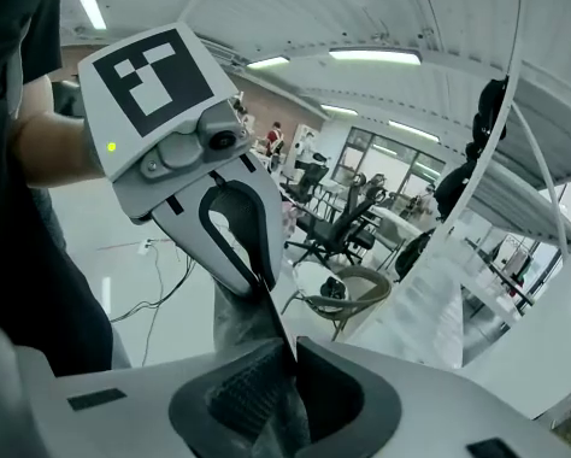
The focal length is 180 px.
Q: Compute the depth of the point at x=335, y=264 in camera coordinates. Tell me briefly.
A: Roughly 1997 millimetres.
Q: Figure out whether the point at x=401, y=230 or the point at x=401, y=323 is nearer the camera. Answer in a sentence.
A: It's the point at x=401, y=323.
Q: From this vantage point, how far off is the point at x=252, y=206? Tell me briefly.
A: Looks like 157 millimetres.
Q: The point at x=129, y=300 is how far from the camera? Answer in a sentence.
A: The camera is 968 millimetres from the point at x=129, y=300.
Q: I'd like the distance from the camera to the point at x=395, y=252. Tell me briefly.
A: Estimated at 2203 millimetres.
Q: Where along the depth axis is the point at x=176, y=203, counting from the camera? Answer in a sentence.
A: It's roughly 114 millimetres from the lens.
